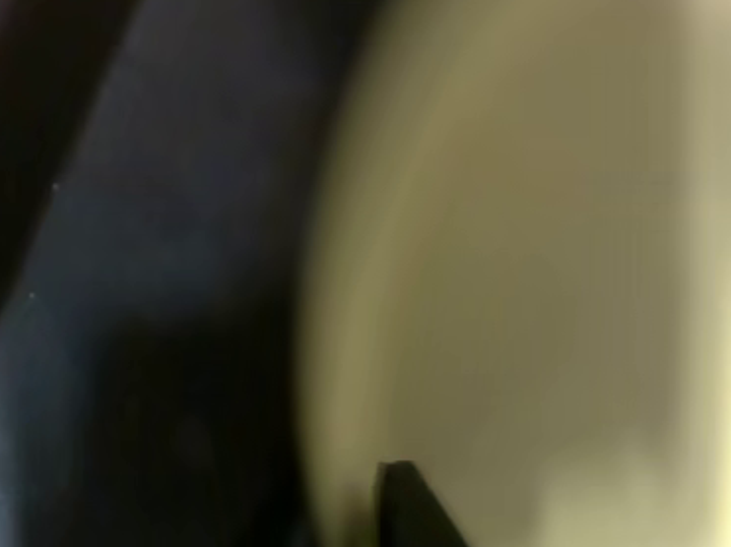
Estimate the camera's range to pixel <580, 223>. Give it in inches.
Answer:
4.7 in
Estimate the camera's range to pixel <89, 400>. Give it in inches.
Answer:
3.6 in
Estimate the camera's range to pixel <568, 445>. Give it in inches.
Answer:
4.7 in
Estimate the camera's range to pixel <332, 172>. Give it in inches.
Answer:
4.0 in
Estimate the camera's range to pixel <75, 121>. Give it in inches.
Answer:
3.5 in
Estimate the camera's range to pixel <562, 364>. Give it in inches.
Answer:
4.6 in
